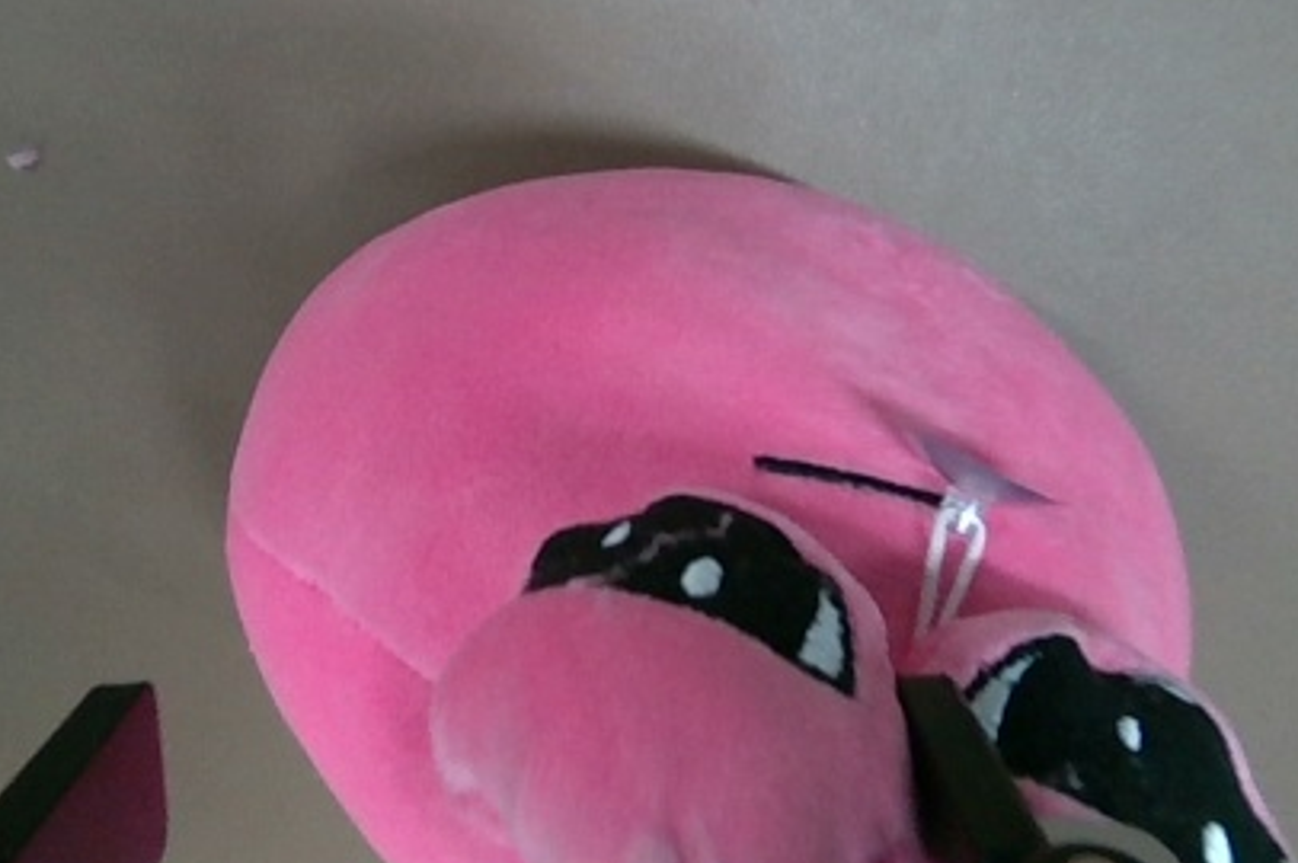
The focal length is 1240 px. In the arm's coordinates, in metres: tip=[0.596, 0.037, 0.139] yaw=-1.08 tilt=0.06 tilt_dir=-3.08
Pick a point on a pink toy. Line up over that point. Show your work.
Pink toy: at (634, 468)
Spot straight below the gripper: (527, 701)
Gap right in the image: about 0.014 m
Gap up in the image: about 0.012 m
Image right, in the arm's axes = (cos(yaw), sin(yaw)) = (cos(-1.08), sin(-1.08)) = (0.471, -0.882)
Image up, in the arm's axes = (-sin(yaw), cos(yaw)) = (0.882, 0.471)
Move = gap right * image right + gap up * image up = 0.014 * (0.471, -0.882) + 0.012 * (0.882, 0.471) = (0.017, -0.007) m
Target = tip + move = (0.596, 0.037) + (0.017, -0.007) = (0.613, 0.030) m
Length of the move = sqrt(0.017^2 + (-0.007)^2) = 0.018 m
Lined up already (within 0.02 m)? 0.018 < 0.02, so yes
